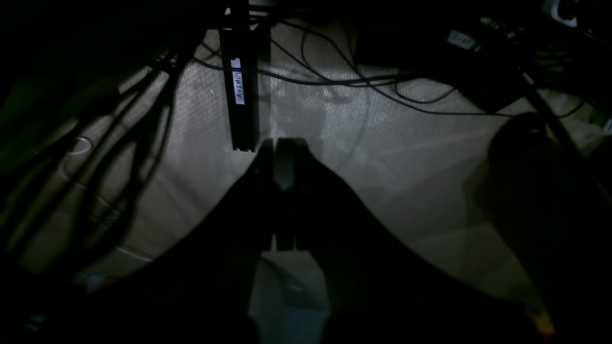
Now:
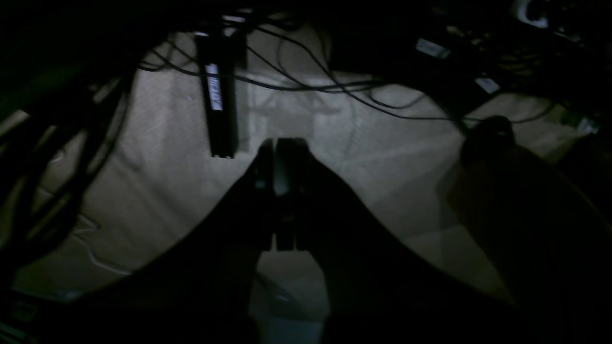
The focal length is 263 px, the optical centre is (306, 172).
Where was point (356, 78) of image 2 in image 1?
[381, 72]
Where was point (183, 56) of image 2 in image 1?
[206, 49]
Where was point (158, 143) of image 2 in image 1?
[181, 136]
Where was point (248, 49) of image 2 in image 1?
[272, 43]
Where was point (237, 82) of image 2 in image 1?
[260, 76]
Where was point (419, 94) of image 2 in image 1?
[447, 89]
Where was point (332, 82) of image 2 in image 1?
[356, 76]
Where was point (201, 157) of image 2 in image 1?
[222, 151]
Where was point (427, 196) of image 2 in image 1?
[449, 192]
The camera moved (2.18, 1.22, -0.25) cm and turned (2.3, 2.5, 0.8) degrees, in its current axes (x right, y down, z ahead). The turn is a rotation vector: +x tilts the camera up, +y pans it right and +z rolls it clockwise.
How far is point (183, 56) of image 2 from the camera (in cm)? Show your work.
In image 1: (206, 49)
Lens distortion: small
Without the rotation = (206, 49) rotated by (-2.3, -2.5, -0.8) degrees = (193, 61)
Shift in x = 193 − 183 = 10 px
Pixels from centre = 193 − 306 = -113 px
Depth = (focal length × move right − pixels from centre × move ahead) ÷ shift = (263 × 2.18 − (-113) × (-0.25)) ÷ 10 = (573.34 − 28.25) ÷ 10 = 545.09 ÷ 10 = 54.5 cm
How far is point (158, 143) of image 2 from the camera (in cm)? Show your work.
In image 1: (181, 136)
Lens distortion: small
Without the rotation = (181, 136) rotated by (-2.3, -2.5, -0.8) degrees = (167, 148)
Shift in x = 167 − 158 = 9 px, too small to triangulate
Depth ≈ 67.3 cm
